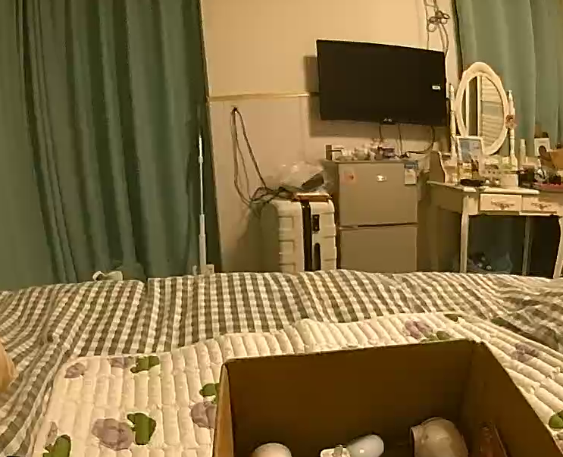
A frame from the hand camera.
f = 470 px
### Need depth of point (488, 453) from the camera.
around 306 millimeters

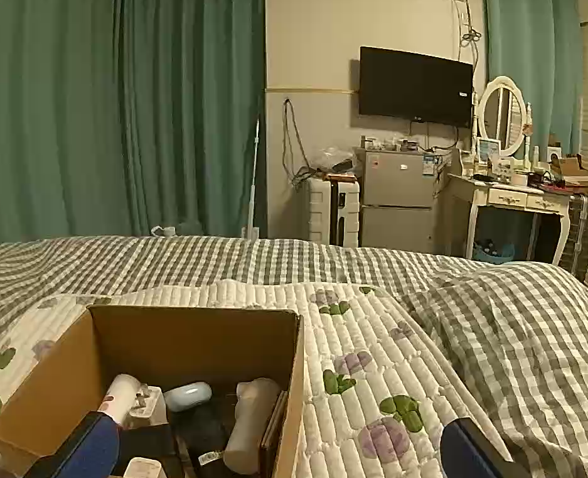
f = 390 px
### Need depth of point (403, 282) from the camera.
around 619 millimeters

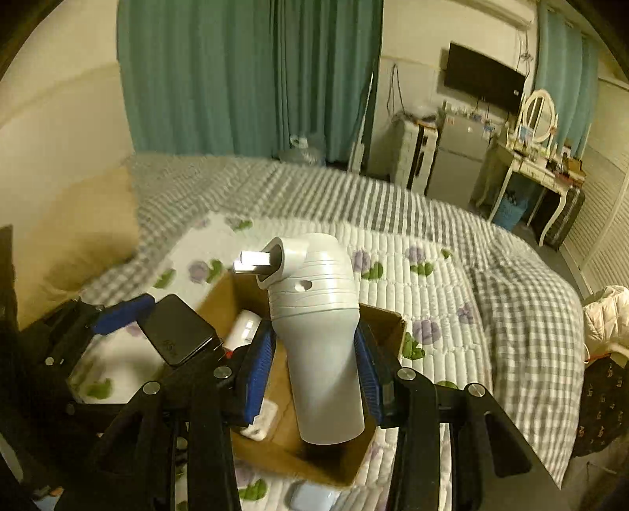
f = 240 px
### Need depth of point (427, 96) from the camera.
around 1602 millimeters

